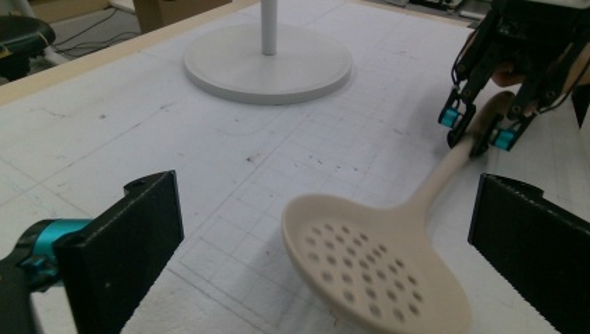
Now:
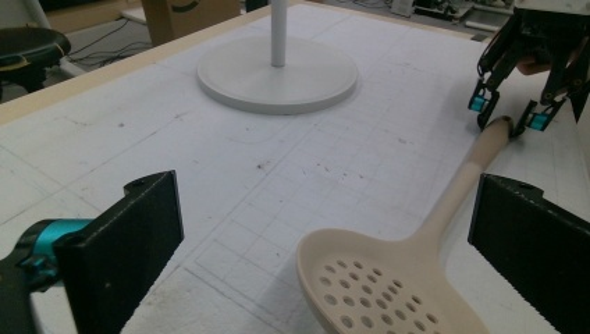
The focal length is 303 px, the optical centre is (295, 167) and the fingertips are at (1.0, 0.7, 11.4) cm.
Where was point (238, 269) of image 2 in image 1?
[225, 269]
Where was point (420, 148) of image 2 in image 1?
[417, 139]
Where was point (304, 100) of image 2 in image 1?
[296, 90]
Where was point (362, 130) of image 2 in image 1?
[356, 120]
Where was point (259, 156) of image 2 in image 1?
[249, 148]
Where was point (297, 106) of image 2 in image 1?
[288, 96]
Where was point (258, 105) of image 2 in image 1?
[247, 95]
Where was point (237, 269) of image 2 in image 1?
[224, 269]
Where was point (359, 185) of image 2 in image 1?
[354, 178]
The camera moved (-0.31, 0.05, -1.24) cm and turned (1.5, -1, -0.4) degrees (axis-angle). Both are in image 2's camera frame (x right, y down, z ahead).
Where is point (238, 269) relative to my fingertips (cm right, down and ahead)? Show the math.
Match in image 1: (225, 269)
Lens distortion: small
With the camera's turn undone = (225, 269) rotated by (-1.5, 1, 0.4) degrees = (229, 277)
Disparity in x = 229 - 238 = -9 px, too small to triangulate
Depth ≈ 19.3 cm
Right of the camera = (x - centre x) · depth / focal length = (238 - 295) · 19.3 / 303 = -3.6 cm
Down from the camera = (y - centre y) · depth / focal length = (269 - 167) · 19.3 / 303 = 6.5 cm
Offset = (right, down, depth) - fingertips = (-3.6, 6.5, 19.3) - (1.0, 0.7, 11.4) = (-4.6, 5.8, 7.9) cm
Between the fingers? no
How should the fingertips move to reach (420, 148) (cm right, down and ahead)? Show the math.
Match in image 1: (417, 139)
Lens distortion: small
With the camera's turn undone = (417, 139) rotated by (-1.5, 1, 0.4) degrees = (423, 148)
Disparity in x = 423 - 420 = 3 px, too small to triangulate
Depth ≈ 29.6 cm
Right of the camera = (x - centre x) · depth / focal length = (420 - 295) · 29.6 / 303 = 12.2 cm
Down from the camera = (y - centre y) · depth / focal length = (148 - 167) · 29.6 / 303 = -1.9 cm
Offset = (right, down, depth) - fingertips = (12.2, -1.9, 29.6) - (1.0, 0.7, 11.4) = (11.2, -2.6, 18.2) cm
Between the fingers? no
